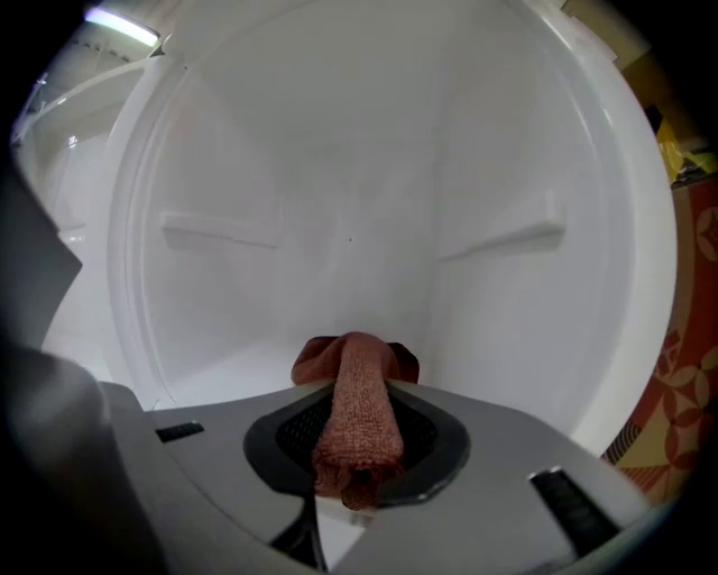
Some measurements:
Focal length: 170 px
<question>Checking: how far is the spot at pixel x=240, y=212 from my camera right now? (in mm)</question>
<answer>About 153 millimetres.</answer>
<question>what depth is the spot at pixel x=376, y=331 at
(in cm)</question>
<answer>About 20.5 centimetres.</answer>
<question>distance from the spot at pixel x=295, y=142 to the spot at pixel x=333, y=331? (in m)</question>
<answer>About 0.246 metres.</answer>
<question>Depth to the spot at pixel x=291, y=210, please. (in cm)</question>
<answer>About 19.5 centimetres.</answer>
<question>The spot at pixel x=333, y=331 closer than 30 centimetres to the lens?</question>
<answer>Yes.</answer>
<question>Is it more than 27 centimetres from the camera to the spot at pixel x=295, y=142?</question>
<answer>No.</answer>
